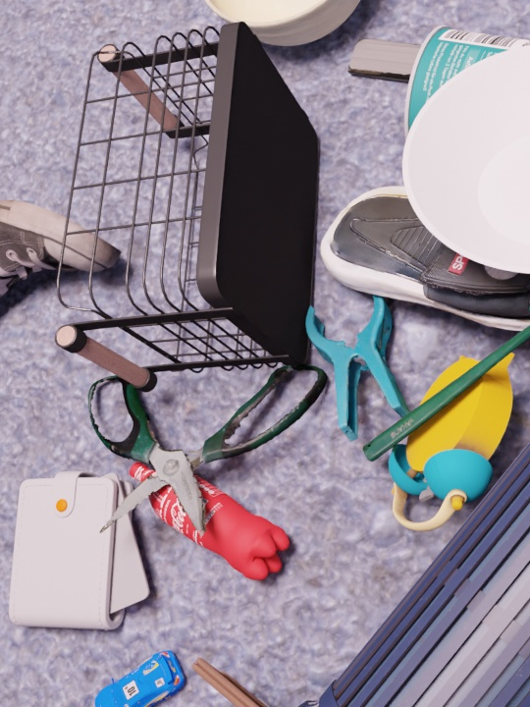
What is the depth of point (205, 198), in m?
0.602
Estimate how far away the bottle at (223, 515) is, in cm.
66.8
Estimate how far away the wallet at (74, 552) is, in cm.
69.3
